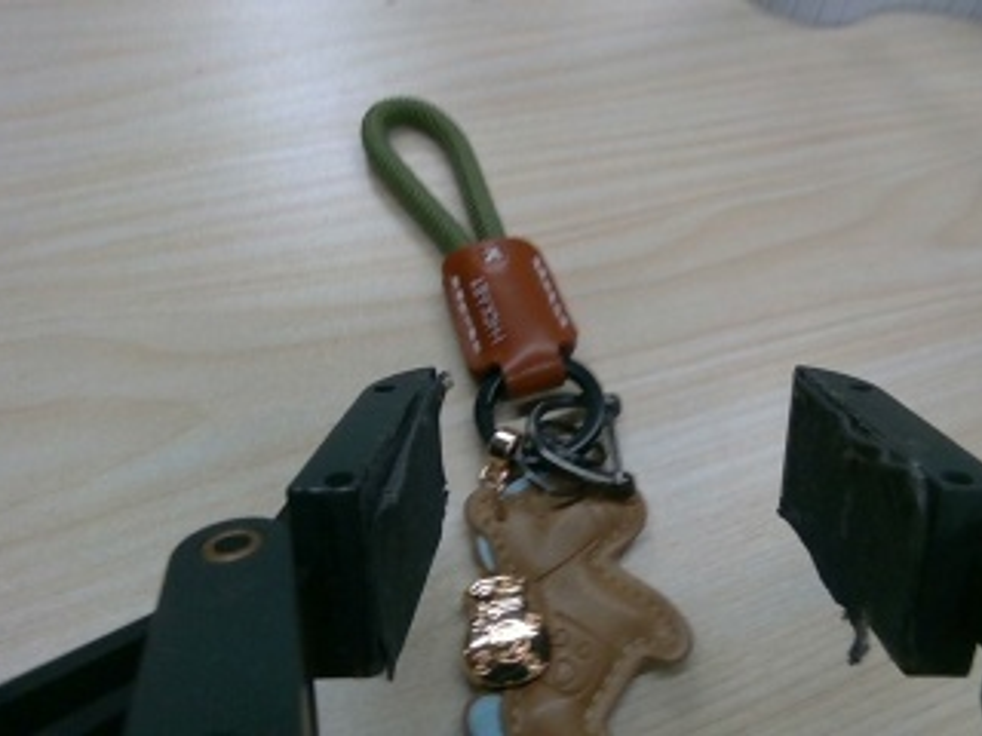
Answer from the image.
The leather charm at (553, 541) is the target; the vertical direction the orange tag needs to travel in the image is down.
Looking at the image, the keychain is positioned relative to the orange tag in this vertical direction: down.
